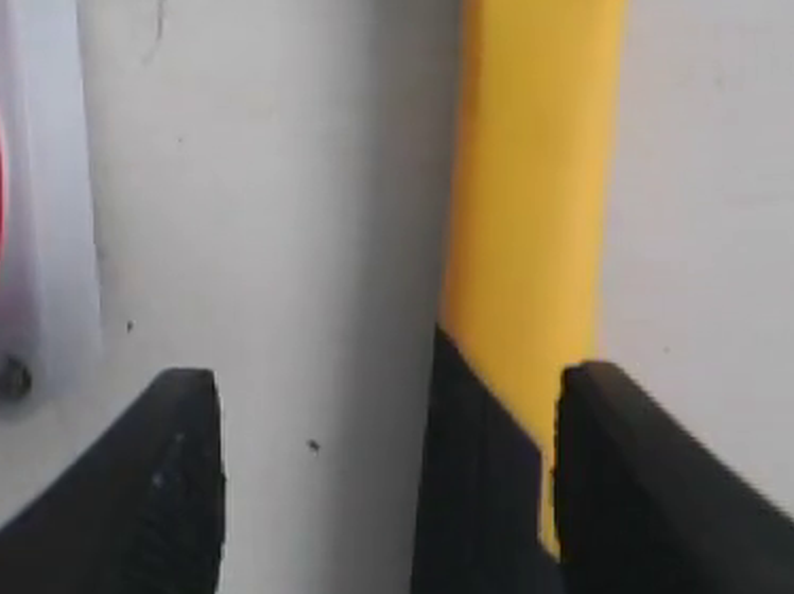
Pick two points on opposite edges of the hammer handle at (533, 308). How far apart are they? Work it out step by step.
True span ≈ 2.4 cm
Endpoints: (445, 303), (595, 313)
Span in the image = √((595 - 445)² + (313 - 303)²) = 150 px
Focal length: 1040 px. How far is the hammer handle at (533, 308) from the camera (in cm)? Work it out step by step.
Depth = focal length · true span / span in the image = 1040 · 2.4 / 150 = 16.6 cm
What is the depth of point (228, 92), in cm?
19.2
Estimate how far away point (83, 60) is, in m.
0.196
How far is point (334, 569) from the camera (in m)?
0.200
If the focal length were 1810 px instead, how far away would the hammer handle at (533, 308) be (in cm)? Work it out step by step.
Depth = focal length · true span / span in the image = 1810 · 2.4 / 150 = 29.0 cm
